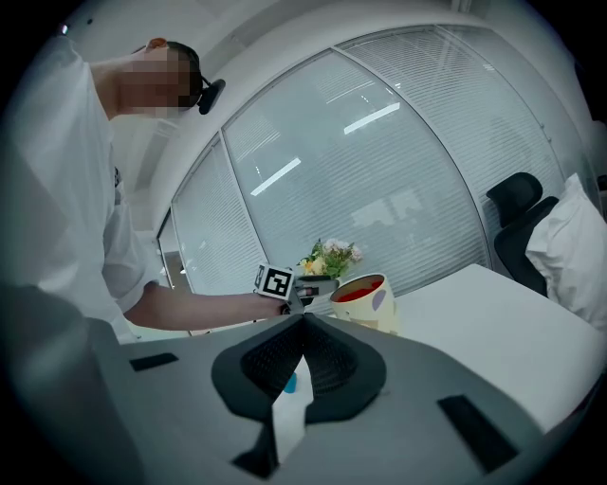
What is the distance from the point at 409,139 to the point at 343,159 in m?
0.315

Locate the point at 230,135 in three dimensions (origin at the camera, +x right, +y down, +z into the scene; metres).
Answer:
(-0.555, -0.817, 0.863)

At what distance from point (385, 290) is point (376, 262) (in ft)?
0.933

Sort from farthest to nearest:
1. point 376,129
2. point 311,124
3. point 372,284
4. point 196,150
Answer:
point 196,150 → point 311,124 → point 376,129 → point 372,284

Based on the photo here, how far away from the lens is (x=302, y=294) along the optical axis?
1.059 ft

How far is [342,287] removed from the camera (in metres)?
0.470

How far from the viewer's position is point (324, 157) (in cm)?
62.2

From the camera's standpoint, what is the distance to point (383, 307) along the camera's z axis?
12.11 inches

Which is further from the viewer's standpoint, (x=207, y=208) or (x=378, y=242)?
(x=207, y=208)

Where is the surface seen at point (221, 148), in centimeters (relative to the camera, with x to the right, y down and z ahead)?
(-65.2, -75.2, 91.2)

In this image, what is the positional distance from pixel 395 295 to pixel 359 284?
24.6 cm

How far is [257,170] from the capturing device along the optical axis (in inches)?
30.81

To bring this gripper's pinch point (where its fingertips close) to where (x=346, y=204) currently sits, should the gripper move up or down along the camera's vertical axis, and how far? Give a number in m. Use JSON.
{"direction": "up", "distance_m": 0.228}

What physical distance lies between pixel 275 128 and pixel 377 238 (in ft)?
2.737

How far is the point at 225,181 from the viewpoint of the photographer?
903 millimetres

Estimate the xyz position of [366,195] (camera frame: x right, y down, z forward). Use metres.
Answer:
(0.267, -0.207, 0.570)

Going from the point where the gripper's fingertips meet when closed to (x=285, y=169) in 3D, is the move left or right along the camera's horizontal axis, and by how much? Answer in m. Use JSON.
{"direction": "left", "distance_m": 0.096}

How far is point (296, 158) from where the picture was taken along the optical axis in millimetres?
680

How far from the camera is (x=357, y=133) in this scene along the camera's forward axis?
0.547 meters

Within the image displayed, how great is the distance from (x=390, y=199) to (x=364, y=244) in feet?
0.731

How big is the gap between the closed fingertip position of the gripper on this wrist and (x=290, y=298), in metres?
0.215

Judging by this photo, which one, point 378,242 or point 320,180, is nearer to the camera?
point 378,242

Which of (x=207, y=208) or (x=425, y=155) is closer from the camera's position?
(x=425, y=155)

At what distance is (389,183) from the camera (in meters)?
0.526

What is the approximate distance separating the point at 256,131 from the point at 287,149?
1.049ft

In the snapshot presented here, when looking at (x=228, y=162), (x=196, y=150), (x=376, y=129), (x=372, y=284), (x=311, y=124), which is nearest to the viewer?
(x=372, y=284)

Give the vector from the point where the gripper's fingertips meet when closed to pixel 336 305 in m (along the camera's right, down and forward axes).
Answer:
(0.089, 0.107, 0.242)
